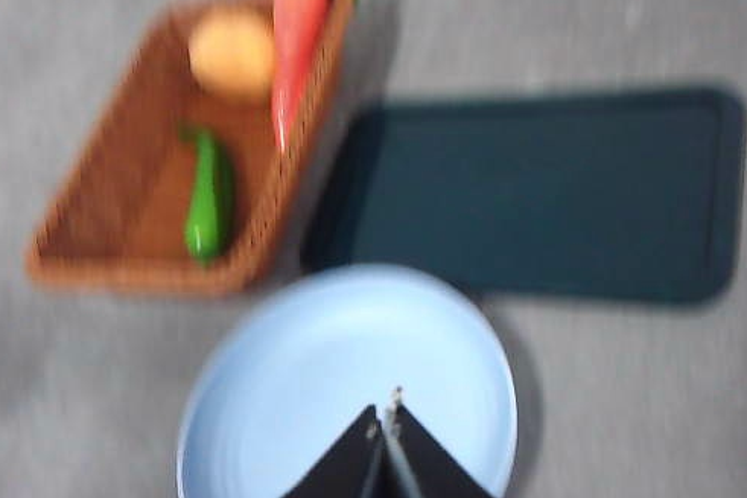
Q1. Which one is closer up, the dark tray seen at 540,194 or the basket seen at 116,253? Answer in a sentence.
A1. Between the dark tray seen at 540,194 and the basket seen at 116,253, the lens is nearest to the dark tray.

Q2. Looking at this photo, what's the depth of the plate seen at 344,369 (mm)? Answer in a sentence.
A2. The depth of the plate seen at 344,369 is 422 mm.

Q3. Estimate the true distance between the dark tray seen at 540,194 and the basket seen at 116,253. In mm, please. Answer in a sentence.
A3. The distance of the dark tray seen at 540,194 from the basket seen at 116,253 is about 323 mm.

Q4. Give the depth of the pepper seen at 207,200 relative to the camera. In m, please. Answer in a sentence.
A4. Looking through the camera, the pepper seen at 207,200 is about 0.476 m away.

